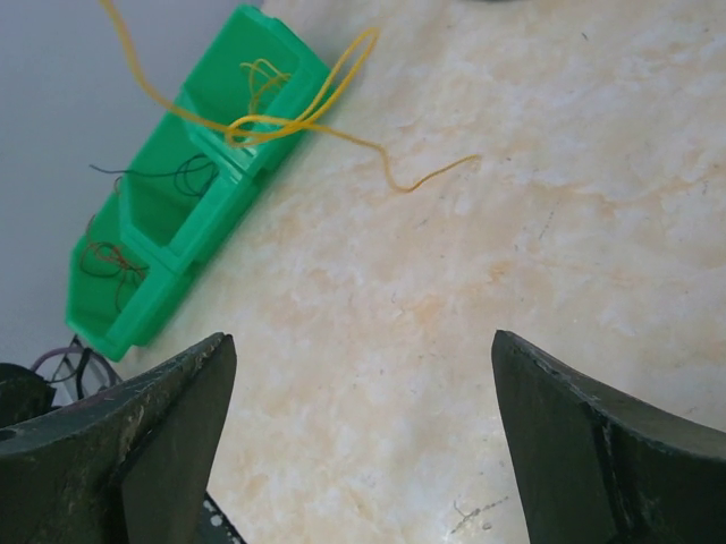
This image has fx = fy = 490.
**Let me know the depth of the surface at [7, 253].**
approx. 65.4 centimetres

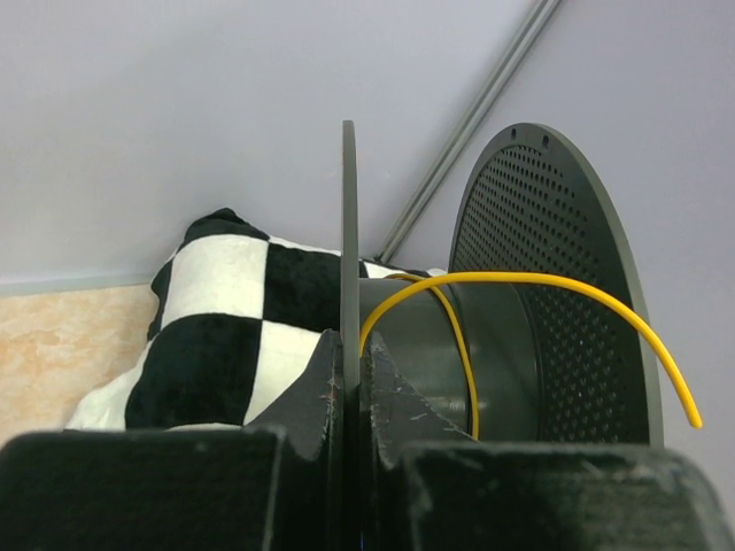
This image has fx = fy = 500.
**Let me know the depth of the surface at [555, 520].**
approx. 3.1 centimetres

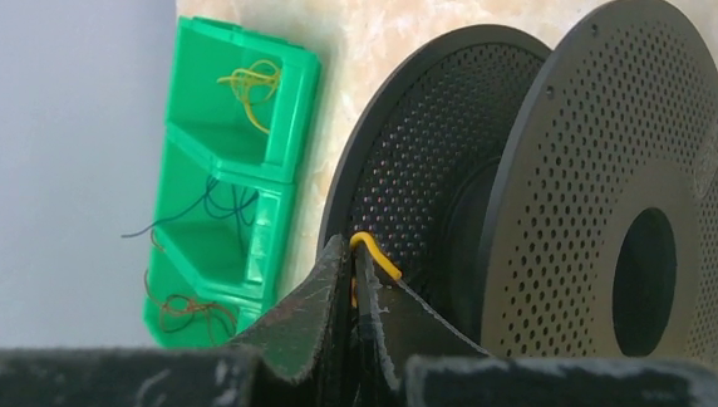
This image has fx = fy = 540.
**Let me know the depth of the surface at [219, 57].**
approx. 56.2 centimetres

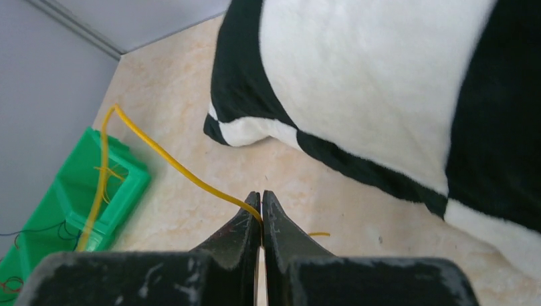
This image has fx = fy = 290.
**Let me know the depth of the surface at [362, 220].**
approx. 28.8 centimetres

